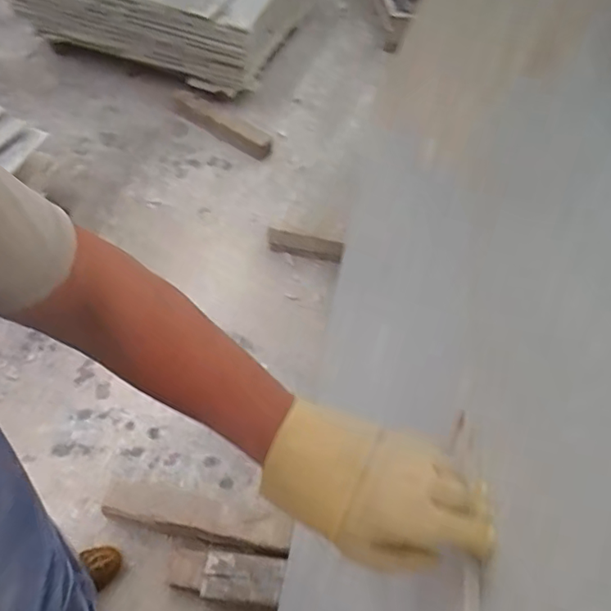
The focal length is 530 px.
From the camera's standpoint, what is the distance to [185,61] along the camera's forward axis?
5.677ft

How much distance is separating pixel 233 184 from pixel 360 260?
46.5cm

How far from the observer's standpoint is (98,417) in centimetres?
134.2

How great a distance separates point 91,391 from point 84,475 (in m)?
0.23

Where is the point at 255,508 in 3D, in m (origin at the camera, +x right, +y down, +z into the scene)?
(-0.119, 0.486, 1.267)

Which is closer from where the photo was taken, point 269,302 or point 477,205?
point 477,205

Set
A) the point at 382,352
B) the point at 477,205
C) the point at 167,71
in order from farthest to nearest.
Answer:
the point at 167,71 → the point at 382,352 → the point at 477,205

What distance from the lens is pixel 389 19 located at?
5.371ft

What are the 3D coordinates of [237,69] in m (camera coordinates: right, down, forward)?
(-0.214, -0.740, 1.663)

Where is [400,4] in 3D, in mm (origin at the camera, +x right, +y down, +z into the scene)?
(296, -942, 1667)

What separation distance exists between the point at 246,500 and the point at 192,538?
14.8 centimetres

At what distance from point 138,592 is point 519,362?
110.7 cm

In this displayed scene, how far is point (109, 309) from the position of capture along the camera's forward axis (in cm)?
38.2

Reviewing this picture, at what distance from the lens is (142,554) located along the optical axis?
117.7cm

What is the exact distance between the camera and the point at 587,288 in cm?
123.6

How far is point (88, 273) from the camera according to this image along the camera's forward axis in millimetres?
375

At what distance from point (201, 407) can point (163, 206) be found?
4.355 feet

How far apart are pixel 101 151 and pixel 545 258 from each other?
134.4 cm

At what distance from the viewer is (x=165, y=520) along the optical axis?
117.0cm

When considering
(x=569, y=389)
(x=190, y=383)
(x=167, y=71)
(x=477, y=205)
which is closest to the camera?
(x=190, y=383)

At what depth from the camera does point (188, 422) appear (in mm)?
1338

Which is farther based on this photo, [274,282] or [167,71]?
[167,71]

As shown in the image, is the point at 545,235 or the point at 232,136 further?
the point at 232,136
